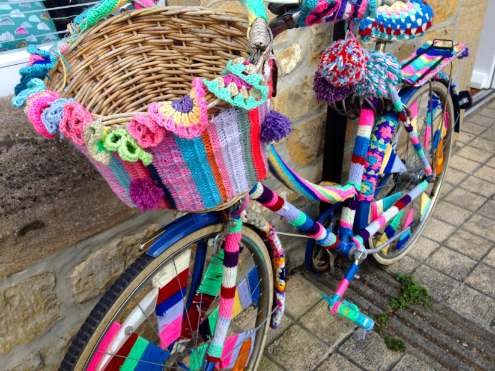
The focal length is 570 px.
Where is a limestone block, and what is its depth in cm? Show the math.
Position in the image: (106, 265)
Endpoints: (74, 293), (157, 224)
Size in pixels = √((157 - 74)² + (293 - 224)²) = 108 px
Actual size ≈ 23.0 cm
Distance = focal length · actual size / size in pixels = 570 · 23.0 / 108 = 121.4 cm
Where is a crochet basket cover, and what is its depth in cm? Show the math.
Position in the image: (166, 137)
Endpoints: (14, 105), (264, 149)
Size in pixels = √((264 - 14)² + (149 - 105)²) = 254 px
Actual size ≈ 35.4 cm
Distance = focal length · actual size / size in pixels = 570 · 35.4 / 254 = 79.4 cm
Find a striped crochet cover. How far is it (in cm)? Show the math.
Position in the image: (199, 163)
Endpoints: (110, 187), (264, 145)
Size in pixels = √((264 - 110)² + (187 - 145)²) = 160 px
Actual size ≈ 23.1 cm
Distance = focal length · actual size / size in pixels = 570 · 23.1 / 160 = 82.3 cm
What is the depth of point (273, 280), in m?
1.274
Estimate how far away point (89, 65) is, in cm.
96.9
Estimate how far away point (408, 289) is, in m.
1.611
